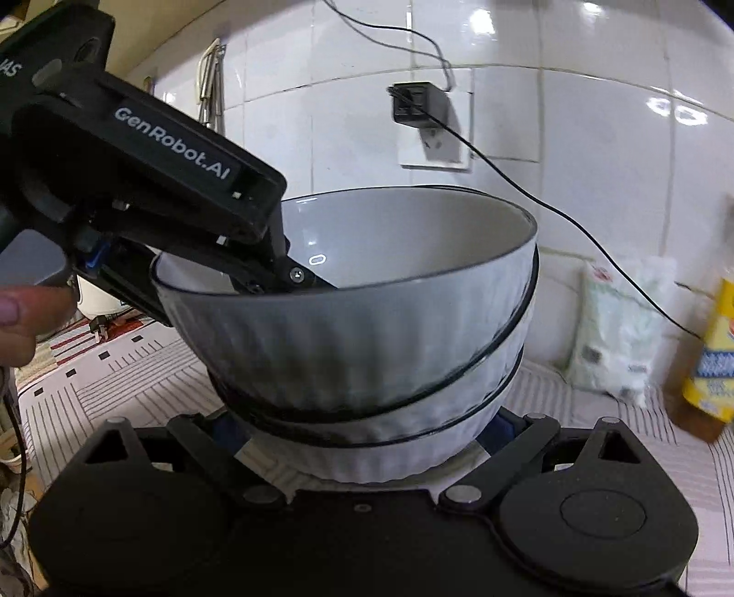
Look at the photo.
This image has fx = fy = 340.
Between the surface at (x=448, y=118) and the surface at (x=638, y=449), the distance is 34.6 cm.
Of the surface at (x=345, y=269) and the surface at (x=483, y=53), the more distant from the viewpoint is the surface at (x=483, y=53).
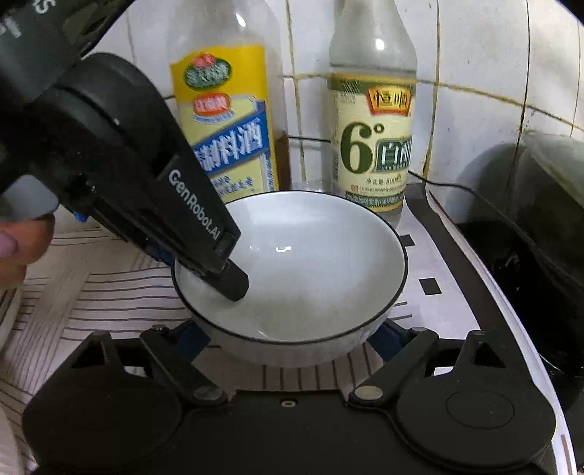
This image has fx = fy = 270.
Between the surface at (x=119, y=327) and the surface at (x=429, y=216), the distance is 30.4 cm.
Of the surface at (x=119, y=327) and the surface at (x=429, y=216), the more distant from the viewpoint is the surface at (x=429, y=216).
